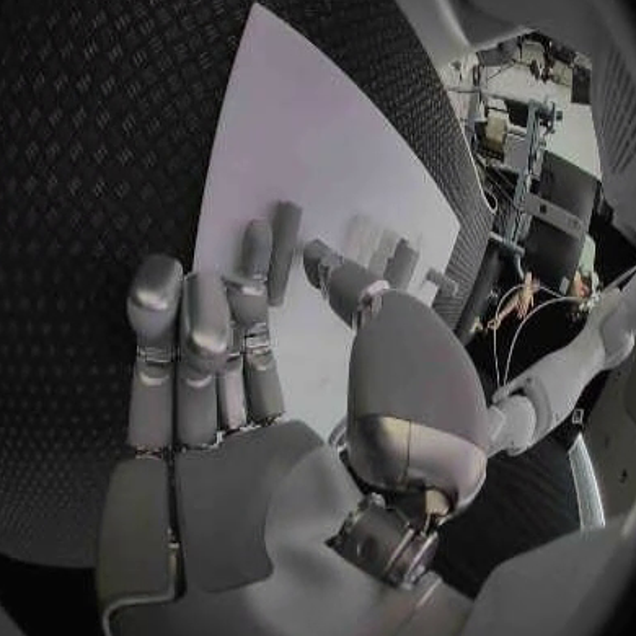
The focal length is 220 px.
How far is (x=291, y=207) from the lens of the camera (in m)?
0.113

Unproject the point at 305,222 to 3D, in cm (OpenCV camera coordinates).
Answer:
(-0.7, -4.8, 13.2)

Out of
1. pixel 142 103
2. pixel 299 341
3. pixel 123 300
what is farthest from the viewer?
pixel 299 341

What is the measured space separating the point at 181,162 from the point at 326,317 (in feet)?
0.460

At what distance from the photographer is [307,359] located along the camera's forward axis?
190mm

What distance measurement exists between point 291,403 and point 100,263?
178mm

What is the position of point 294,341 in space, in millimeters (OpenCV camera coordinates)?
(-18, 15, 171)

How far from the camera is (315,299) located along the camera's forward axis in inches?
6.55

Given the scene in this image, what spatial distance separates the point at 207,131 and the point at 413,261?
0.171 meters

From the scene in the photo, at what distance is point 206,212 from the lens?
92 mm

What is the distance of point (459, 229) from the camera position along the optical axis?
13.04 inches

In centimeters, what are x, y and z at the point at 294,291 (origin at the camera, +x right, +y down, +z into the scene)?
(-1.6, -1.5, 15.0)

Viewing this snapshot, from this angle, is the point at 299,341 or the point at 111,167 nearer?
the point at 111,167

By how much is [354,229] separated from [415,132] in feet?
0.346

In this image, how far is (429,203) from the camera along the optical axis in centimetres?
22.4

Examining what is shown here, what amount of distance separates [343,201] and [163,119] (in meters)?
0.117

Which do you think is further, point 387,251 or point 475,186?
point 475,186

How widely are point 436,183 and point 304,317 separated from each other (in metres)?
0.210

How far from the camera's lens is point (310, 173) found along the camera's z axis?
12.0 cm

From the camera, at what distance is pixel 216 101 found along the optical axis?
7.4 centimetres

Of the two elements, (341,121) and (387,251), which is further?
(387,251)

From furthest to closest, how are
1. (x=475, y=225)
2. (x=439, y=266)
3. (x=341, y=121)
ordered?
(x=475, y=225)
(x=439, y=266)
(x=341, y=121)

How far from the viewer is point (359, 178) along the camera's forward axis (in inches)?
5.71
